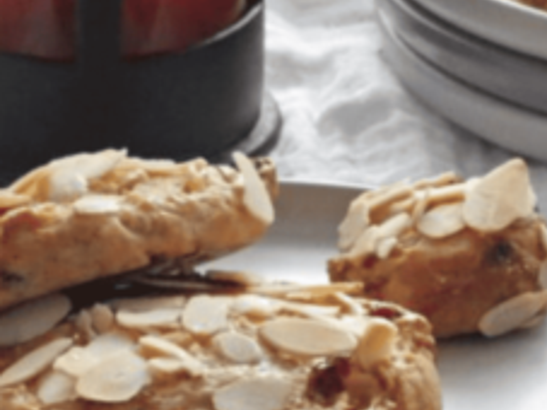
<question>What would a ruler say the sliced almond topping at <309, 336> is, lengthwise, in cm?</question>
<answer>Approx. 2.1 cm.</answer>
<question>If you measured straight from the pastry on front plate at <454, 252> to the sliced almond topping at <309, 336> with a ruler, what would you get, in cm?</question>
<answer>Approx. 7.6 cm.</answer>
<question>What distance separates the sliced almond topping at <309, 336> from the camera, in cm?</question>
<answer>Approx. 80.5 cm.</answer>
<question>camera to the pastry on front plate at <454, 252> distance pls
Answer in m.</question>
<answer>Approx. 0.872 m.</answer>
